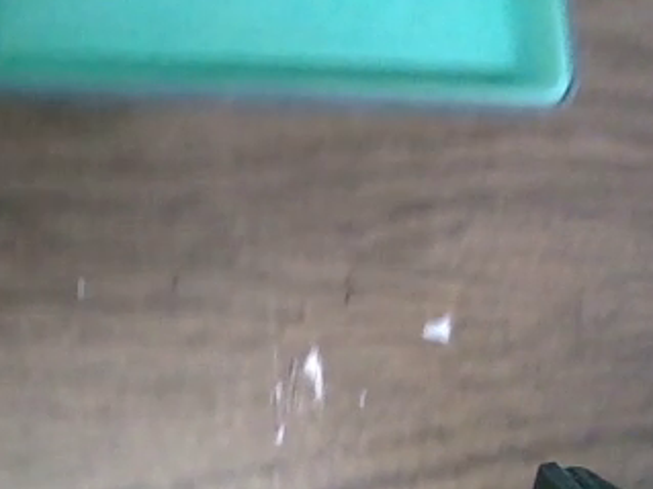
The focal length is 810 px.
Query: what depth is the spot at pixel <175, 181> at
Round it.
Result: Estimated at 19 cm.
Query: what depth is the spot at pixel <547, 285> at
Round it.
Result: Estimated at 23 cm.
Query: what depth is the spot at pixel <244, 199> at
Round it.
Result: Estimated at 20 cm.
Query: what depth is the spot at pixel <606, 91> at
Round it.
Result: Estimated at 25 cm.
Query: what depth is the spot at pixel <441, 291> at
Round it.
Result: Estimated at 22 cm.
